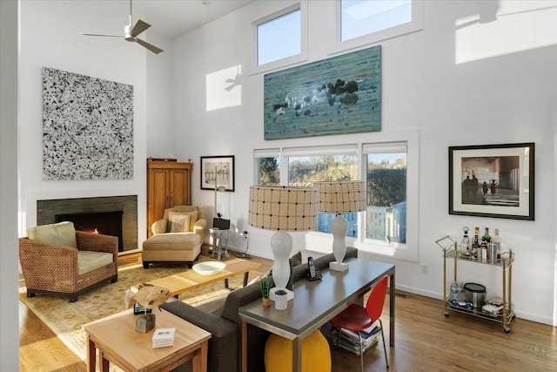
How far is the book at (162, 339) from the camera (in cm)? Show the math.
Edge pixels: (151, 338), (174, 338)
Actual size ≈ 12.7 cm
Size in the image = 174 − 151 = 23 px
Focal length ≈ 320 px
Distance from the camera = focal length × actual size ÷ size in the image = 320 × 12.7 ÷ 23 = 176.7 cm
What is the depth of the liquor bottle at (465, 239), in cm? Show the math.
Edge pixels: (466, 226), (465, 255)
Actual size ≈ 34.4 cm
Size in the image = √((466 − 465)² + (255 − 226)²) = 29 px
Distance from the camera = focal length × actual size ÷ size in the image = 320 × 34.4 ÷ 29 = 379.6 cm
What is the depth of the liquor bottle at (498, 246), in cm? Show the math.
Edge pixels: (496, 228), (499, 260)
Actual size ≈ 35.2 cm
Size in the image = √((499 − 496)² + (260 − 228)²) = 32 px
Distance from the camera = focal length × actual size ÷ size in the image = 320 × 35.2 ÷ 32 = 352.0 cm
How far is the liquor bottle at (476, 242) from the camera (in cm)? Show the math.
Edge pixels: (476, 226), (475, 258)
Actual size ≈ 35.0 cm
Size in the image = √((476 − 475)² + (258 − 226)²) = 32 px
Distance from the camera = focal length × actual size ÷ size in the image = 320 × 35.0 ÷ 32 = 350.0 cm
